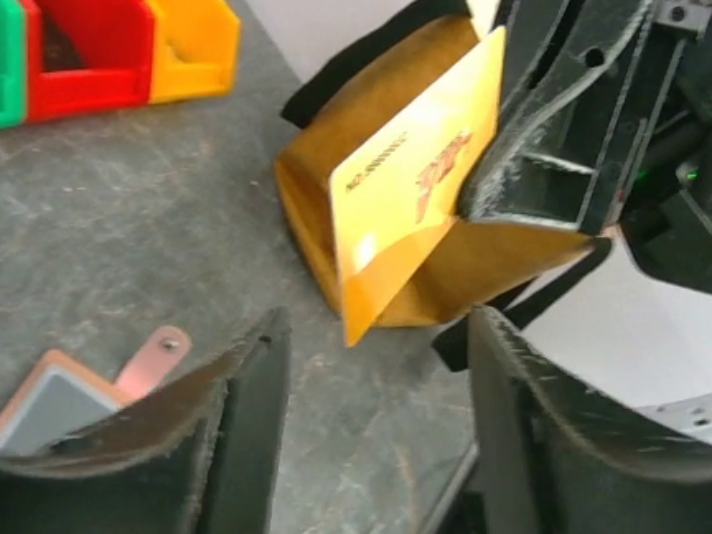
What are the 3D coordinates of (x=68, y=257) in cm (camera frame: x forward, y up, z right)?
(40.4, 0.6, -17.6)

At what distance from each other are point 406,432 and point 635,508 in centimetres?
53.5

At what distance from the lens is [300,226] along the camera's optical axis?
595mm

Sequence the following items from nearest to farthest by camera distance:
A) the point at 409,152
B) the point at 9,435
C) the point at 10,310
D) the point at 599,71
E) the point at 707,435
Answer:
1. the point at 409,152
2. the point at 599,71
3. the point at 9,435
4. the point at 10,310
5. the point at 707,435

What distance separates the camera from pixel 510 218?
0.708 feet

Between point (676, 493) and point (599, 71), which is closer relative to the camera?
point (676, 493)

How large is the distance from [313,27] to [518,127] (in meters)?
0.710

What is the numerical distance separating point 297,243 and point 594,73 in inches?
16.36

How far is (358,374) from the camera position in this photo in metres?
0.564

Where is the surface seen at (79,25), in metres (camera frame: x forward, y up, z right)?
(0.491, 0.184, -0.210)

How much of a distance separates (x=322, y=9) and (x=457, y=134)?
738 millimetres

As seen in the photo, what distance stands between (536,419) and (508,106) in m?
0.149

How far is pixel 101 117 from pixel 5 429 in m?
0.264

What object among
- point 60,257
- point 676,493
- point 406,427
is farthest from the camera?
point 406,427

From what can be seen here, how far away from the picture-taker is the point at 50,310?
0.374m

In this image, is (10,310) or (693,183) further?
(10,310)

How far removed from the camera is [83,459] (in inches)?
2.72

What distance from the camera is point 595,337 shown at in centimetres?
78.7

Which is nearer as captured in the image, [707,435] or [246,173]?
[707,435]

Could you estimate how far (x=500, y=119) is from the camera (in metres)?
0.208

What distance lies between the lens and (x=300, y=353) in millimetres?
523

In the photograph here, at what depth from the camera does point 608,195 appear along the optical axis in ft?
0.807

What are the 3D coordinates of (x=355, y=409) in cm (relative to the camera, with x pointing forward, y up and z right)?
(53.5, -11.6, 0.0)
